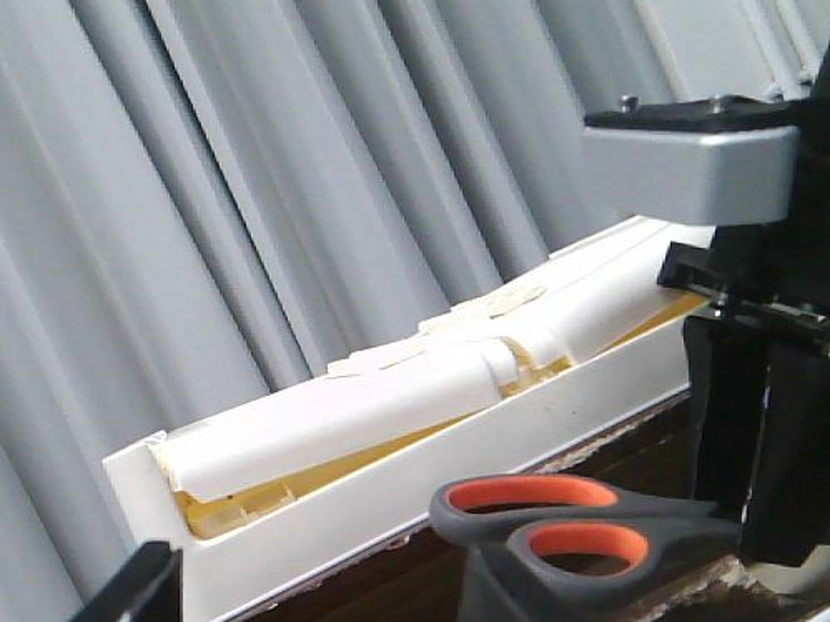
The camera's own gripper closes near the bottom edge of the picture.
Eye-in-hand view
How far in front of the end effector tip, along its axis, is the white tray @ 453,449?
7.4 in.
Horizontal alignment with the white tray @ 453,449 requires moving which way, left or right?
The answer is right.
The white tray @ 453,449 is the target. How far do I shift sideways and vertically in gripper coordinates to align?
Move the gripper 2.1 in right and 2.7 in down.
